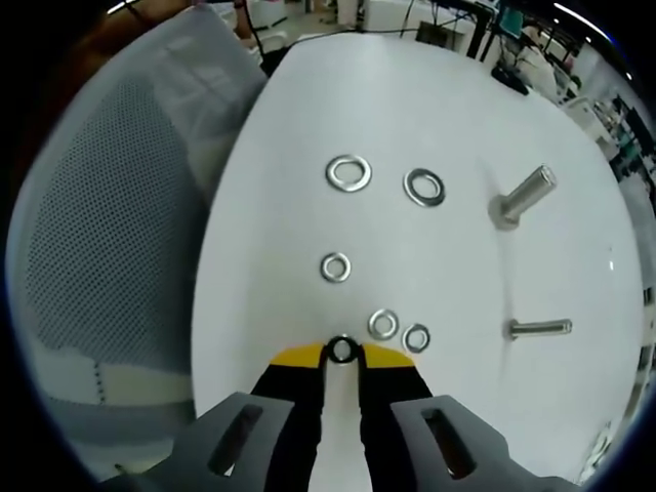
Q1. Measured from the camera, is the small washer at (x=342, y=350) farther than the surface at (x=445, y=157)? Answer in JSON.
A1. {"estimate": false}

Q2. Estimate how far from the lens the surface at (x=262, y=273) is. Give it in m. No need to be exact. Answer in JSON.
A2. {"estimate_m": 0.14}

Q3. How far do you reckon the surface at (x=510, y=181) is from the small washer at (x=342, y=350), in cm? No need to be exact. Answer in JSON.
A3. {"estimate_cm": 22}

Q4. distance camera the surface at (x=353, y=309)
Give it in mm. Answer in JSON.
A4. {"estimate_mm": 132}

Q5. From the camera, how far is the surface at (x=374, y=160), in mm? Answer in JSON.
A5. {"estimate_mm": 167}

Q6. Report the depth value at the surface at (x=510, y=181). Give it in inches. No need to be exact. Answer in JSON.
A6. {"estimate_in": 6}

